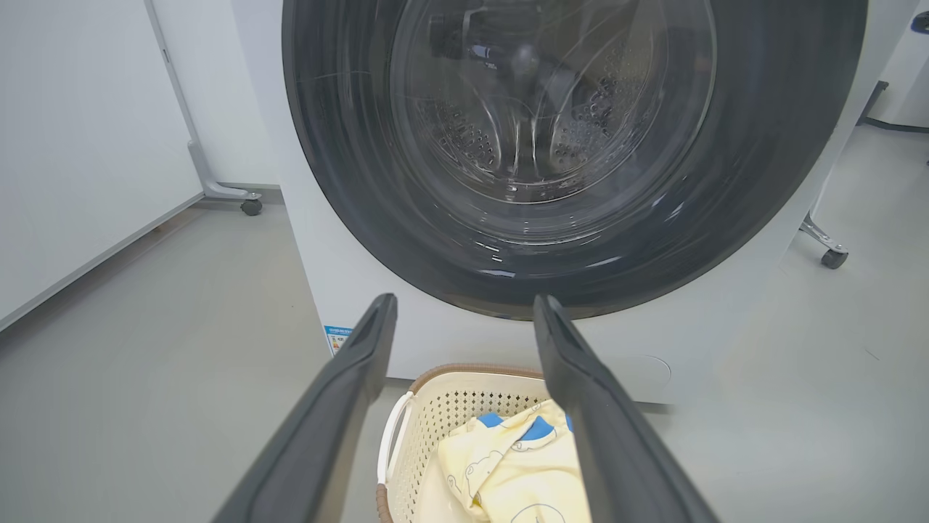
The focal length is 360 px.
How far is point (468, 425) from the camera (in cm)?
47.8
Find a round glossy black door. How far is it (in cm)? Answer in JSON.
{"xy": [348, 181], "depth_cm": 36.5}
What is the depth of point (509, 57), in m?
0.34
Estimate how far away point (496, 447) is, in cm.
41.7
